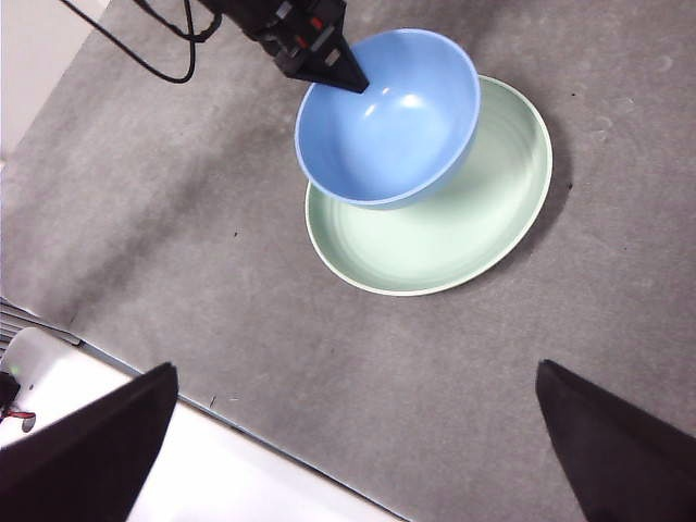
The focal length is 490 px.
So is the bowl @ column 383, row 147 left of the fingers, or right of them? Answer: Hmm, right.
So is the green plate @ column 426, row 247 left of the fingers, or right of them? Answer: Hmm, right.
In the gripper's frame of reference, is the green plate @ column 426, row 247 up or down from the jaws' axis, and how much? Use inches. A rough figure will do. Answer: Go 2 in down.
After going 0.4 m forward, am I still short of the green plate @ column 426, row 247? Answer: no
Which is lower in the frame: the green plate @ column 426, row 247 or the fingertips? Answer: In the frame, the fingertips appear lower than the green plate @ column 426, row 247.
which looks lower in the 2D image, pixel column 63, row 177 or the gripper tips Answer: The gripper tips are lower in the 2D image.
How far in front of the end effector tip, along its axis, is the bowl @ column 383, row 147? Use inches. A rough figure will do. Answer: The bowl @ column 383, row 147 is 12 in ahead.
